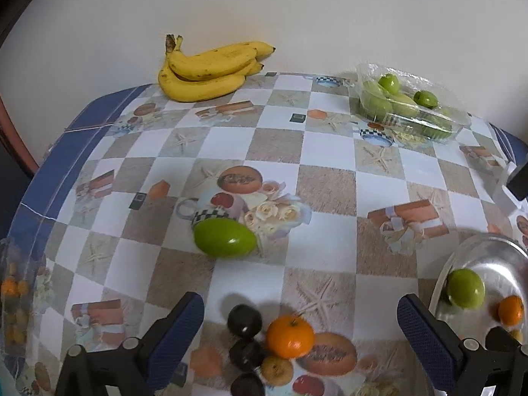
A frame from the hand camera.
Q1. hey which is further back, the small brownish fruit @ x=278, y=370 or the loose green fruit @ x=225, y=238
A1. The loose green fruit

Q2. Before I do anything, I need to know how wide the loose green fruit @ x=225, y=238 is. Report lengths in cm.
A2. About 3.6 centimeters

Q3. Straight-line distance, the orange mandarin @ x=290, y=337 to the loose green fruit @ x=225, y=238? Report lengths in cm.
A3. About 9.7 centimeters

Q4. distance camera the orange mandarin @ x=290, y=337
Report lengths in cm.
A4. About 15.6 centimeters

